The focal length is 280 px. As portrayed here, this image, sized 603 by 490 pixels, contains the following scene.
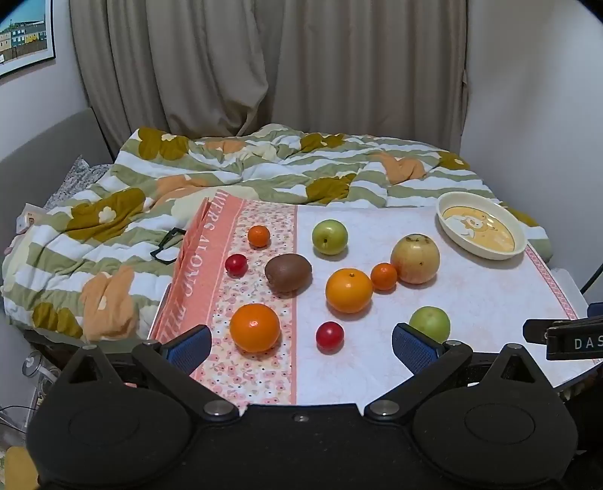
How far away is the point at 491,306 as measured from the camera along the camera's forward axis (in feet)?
1.133

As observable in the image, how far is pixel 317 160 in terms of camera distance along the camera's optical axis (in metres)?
1.091

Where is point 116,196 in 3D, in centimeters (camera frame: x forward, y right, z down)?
(86.2, -68.8, -24.7)

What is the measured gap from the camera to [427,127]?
1.440 m

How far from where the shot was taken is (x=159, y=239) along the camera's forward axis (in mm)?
778

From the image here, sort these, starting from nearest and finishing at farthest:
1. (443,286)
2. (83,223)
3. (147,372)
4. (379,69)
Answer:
(147,372) < (443,286) < (83,223) < (379,69)

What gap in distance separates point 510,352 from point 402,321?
272mm

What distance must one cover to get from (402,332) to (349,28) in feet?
5.076

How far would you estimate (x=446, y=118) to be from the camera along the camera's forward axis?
52.93 inches

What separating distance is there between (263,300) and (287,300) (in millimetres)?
32

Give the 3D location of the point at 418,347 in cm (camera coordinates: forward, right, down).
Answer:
(11.7, 5.3, 3.9)

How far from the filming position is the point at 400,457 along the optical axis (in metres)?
0.044

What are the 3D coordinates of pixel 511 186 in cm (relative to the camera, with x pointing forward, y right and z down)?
(96.2, 93.7, -34.3)

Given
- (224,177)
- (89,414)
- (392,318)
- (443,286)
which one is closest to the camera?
(89,414)

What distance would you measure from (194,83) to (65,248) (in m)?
1.008

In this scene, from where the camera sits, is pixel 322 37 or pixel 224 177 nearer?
pixel 224 177

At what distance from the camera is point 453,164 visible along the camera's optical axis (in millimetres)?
1109

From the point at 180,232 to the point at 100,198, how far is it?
1.403ft

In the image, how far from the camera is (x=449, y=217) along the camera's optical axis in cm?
49.8

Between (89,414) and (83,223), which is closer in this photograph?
(89,414)

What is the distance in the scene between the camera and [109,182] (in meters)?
0.912

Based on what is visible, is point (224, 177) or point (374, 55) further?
point (374, 55)

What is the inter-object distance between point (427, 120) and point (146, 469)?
1.813m
